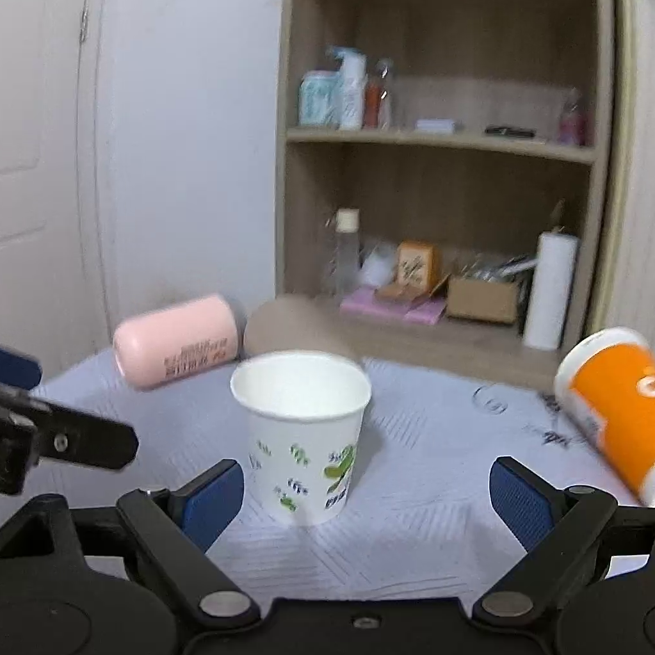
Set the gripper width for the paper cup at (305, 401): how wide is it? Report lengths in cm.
6.0 cm, roughly.
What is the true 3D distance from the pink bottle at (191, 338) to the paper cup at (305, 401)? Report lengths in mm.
Somewhere around 161 mm.
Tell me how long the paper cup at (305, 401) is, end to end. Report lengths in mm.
It's about 98 mm long.
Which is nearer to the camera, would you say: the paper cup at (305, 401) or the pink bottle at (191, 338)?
The paper cup is nearer the lens.
